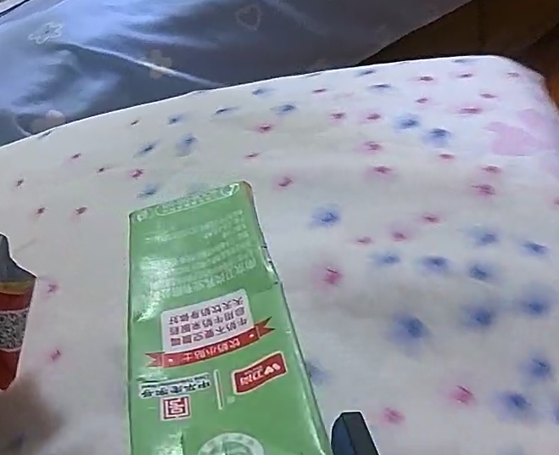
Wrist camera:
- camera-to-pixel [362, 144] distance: 9.8 in
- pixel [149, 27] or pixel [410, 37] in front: pixel [149, 27]
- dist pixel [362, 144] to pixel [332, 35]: 21.5 in
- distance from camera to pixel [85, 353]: 7.6 in
